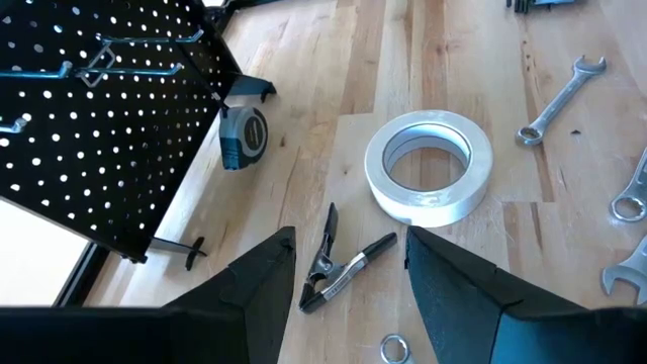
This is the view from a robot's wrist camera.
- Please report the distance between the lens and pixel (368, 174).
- 314 mm
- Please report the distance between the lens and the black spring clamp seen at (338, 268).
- 290 mm
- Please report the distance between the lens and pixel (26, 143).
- 260 mm
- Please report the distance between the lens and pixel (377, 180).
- 306 mm
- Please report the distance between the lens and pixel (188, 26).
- 393 mm
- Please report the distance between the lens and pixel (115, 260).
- 400 mm
